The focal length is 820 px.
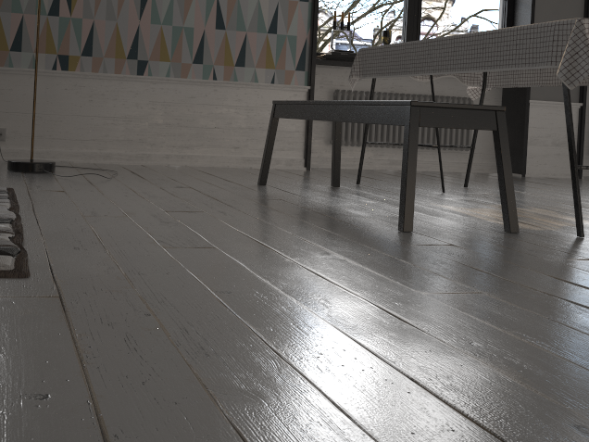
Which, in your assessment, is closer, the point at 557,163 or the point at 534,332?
the point at 534,332

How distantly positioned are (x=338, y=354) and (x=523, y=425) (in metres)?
0.35

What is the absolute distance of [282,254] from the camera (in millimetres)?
2289

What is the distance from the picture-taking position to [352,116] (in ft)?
11.0

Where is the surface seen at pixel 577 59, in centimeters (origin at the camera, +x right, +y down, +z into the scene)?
(100, -57, 291)

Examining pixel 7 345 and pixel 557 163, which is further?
pixel 557 163

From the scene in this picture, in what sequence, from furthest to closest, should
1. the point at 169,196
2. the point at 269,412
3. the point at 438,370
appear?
the point at 169,196
the point at 438,370
the point at 269,412

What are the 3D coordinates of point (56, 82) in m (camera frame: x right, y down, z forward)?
(-1.54, -0.90, 5.19)

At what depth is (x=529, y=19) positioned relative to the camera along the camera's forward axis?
20.7 feet

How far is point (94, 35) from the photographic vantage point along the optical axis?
5.23m

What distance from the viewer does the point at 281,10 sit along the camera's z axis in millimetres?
5642

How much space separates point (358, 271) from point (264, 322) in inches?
23.8

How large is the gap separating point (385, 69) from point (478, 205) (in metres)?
0.89

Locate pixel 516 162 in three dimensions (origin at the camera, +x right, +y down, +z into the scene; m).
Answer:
(1.73, -0.46, 6.52)

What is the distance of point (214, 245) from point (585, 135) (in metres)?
5.38

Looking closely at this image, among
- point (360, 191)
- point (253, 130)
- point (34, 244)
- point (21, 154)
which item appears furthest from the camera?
point (253, 130)

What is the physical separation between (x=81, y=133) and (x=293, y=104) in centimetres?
187

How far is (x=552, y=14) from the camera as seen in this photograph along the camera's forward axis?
6.40m

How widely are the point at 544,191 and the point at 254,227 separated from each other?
2.85 metres

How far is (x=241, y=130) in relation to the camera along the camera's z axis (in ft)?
18.6

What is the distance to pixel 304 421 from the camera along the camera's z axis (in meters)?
1.08

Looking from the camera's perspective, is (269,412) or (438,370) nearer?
(269,412)

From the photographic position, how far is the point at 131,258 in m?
2.09
